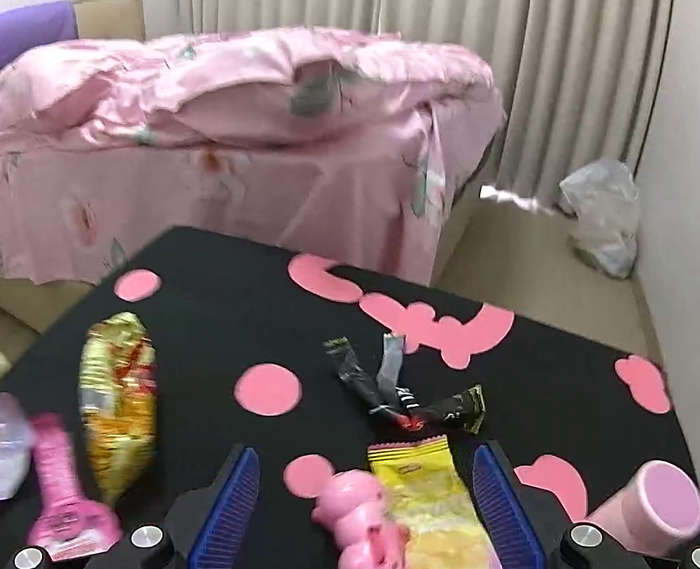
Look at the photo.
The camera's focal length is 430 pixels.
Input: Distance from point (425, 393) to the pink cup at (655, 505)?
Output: It's about 17.2 cm.
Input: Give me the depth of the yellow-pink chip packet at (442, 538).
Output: Around 18.7 cm.
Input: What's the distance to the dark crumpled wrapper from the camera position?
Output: The camera is 24.9 cm from the dark crumpled wrapper.
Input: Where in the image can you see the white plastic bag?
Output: (603, 215)
